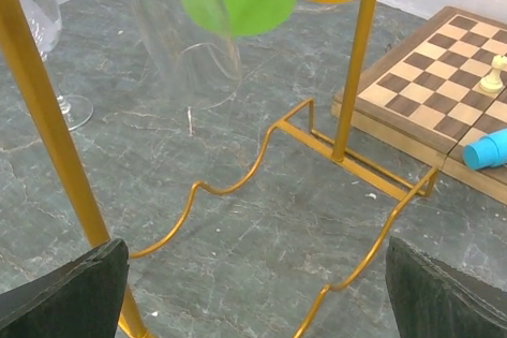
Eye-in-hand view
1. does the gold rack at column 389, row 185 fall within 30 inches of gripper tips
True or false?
true
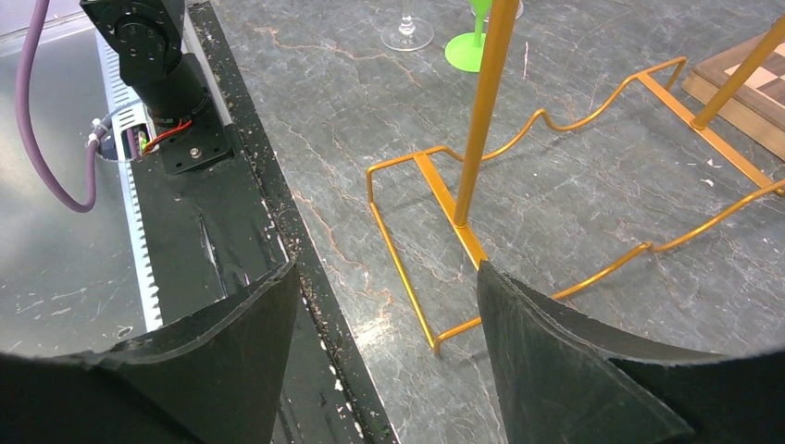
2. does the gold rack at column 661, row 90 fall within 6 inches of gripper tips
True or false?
false
